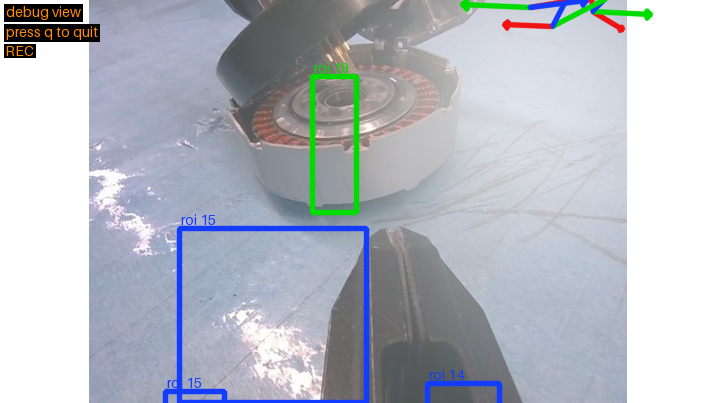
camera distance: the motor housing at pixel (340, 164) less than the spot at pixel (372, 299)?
Nope.
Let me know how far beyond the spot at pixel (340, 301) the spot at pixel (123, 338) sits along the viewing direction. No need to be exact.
Roughly 0.03 metres farther from the camera.
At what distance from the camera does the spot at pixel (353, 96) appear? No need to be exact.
I'd say 0.15 metres.
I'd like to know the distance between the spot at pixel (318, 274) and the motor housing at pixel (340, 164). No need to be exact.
Somewhere around 0.04 metres.
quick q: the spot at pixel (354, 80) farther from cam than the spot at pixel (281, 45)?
Yep.
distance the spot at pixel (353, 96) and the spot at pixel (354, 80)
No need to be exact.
0.01 metres
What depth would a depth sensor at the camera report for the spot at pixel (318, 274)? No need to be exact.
Close to 0.11 metres.
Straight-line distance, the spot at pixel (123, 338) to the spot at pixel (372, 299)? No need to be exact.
Roughly 0.09 metres.
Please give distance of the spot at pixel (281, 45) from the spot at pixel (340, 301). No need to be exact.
I'd say 0.08 metres.
